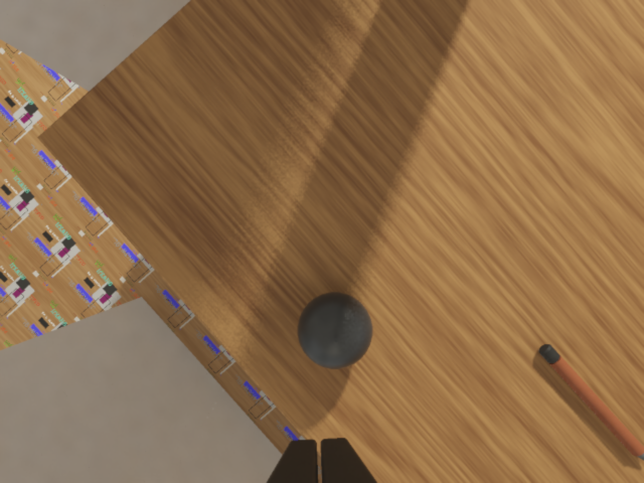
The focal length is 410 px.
How far would I have to move to get from the ball @ (334,330) to the pen @ (592,400) in a straight line?
A: 3.9 centimeters
B: 16.9 centimeters
C: 8.1 centimeters
D: 35.3 centimeters
Answer: B
Which has the larger depth value, the pen @ (592,400) or the ball @ (334,330)?
A: the pen
B: the ball
Answer: A
From where this photo was taken, how far away is the surface at (236,468)?
A: 173.0 centimeters
B: 83.8 centimeters
Answer: B
